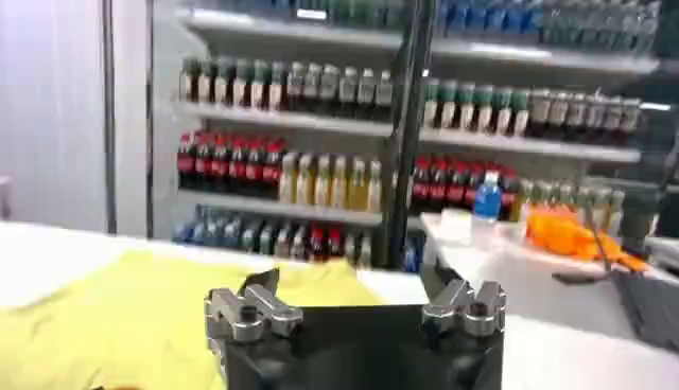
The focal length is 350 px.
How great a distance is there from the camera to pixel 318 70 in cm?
140.3

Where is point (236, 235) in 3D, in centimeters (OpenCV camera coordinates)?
(-45.5, 14.5, 148.6)

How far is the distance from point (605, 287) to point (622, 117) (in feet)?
3.155

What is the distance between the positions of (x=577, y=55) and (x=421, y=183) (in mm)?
800

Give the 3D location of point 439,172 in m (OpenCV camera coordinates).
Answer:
(0.393, -0.120, 1.437)

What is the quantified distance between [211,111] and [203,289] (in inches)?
40.65

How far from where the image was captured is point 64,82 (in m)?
2.002

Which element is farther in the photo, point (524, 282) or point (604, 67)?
point (604, 67)

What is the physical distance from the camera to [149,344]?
40.9 centimetres

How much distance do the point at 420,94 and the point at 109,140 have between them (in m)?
1.832

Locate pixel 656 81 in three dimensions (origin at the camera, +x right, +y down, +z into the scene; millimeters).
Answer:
(1285, -495, 1430)

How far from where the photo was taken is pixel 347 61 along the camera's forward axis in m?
1.660

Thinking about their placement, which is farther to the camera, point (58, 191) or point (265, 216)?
point (58, 191)

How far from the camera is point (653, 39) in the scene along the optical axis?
1.345 meters

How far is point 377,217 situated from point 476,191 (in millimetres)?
420

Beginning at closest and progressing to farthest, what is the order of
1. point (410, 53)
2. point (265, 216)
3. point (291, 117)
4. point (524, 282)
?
point (524, 282)
point (410, 53)
point (291, 117)
point (265, 216)

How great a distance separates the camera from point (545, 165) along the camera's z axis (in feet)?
5.561

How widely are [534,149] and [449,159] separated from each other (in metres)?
0.329

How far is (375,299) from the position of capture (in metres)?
0.592

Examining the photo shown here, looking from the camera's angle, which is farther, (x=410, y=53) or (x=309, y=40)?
(x=309, y=40)

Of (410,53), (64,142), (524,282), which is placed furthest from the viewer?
(64,142)

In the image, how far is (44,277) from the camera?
20.87 inches

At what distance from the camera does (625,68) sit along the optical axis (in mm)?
1368
